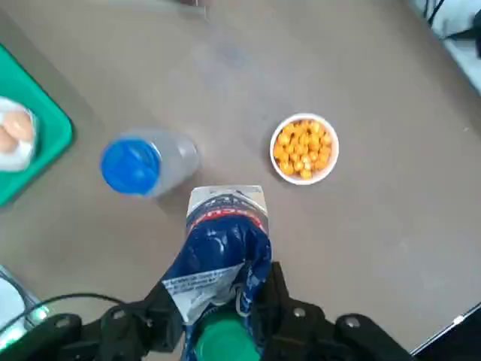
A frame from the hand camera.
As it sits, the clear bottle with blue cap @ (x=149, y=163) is 25.6 centimeters tall.
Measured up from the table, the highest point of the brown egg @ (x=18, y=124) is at 4.5 centimeters.
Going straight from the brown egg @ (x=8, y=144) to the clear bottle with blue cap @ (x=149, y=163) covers 36.8 centimeters.
